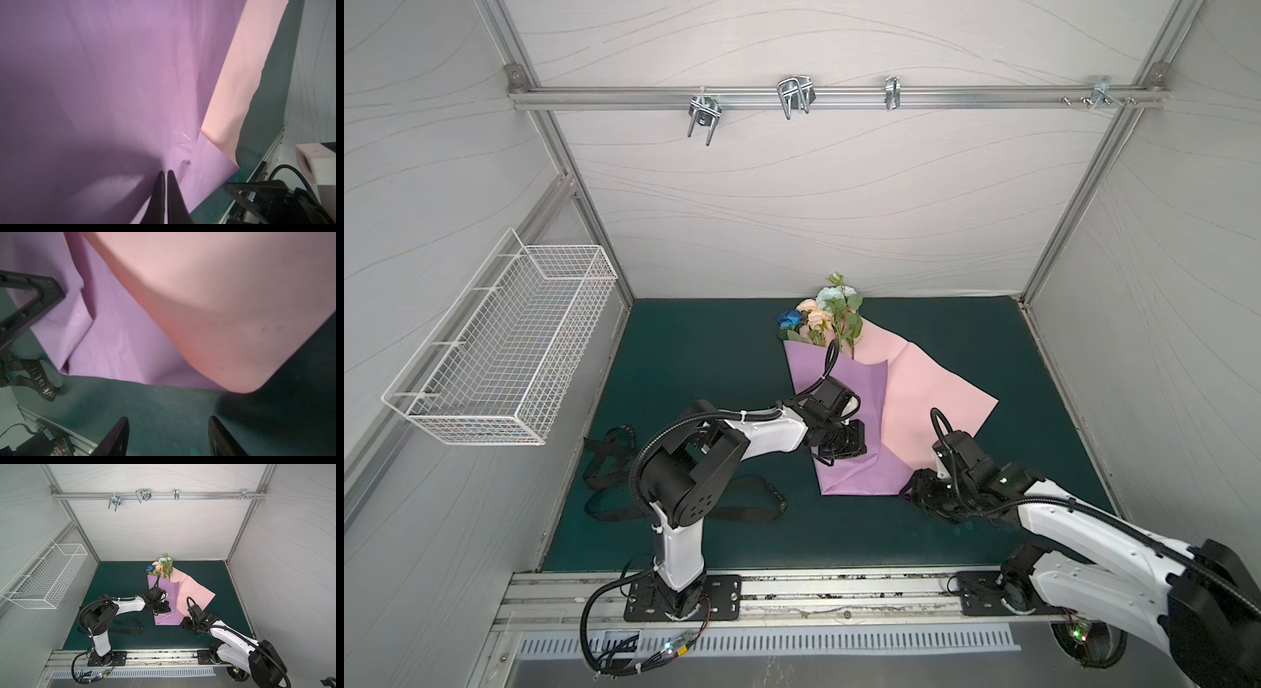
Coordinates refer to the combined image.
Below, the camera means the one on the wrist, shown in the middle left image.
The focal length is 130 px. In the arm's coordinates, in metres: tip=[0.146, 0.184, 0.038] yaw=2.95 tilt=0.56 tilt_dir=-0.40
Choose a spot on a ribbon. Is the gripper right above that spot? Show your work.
Ribbon: pixel (38, 382)
Spot straight below the gripper: (180, 400)
Gap right in the picture ≈ -0.273 m
Gap up in the picture ≈ -0.065 m (as if seen from straight overhead; perspective puts the point's pixel above the landing spot)
Picture right, in the arm's axes = (cos(yaw), sin(yaw)) = (cos(2.95), sin(2.95)) = (-0.982, 0.190)
Picture up, in the arm's axes = (-sin(yaw), cos(yaw)) = (-0.190, -0.982)
Move = gap right × picture right + gap up × picture up = -0.273 × (-0.982, 0.190) + (-0.065) × (-0.190, -0.982) = (0.280, 0.012) m
Target = tip + move = (0.146, 0.184) + (0.280, 0.012) = (0.426, 0.196) m
Length of the move = √(0.280² + 0.012²) = 0.280 m
Lined up (within 0.02 m)? 0.280 ≥ 0.02, so no
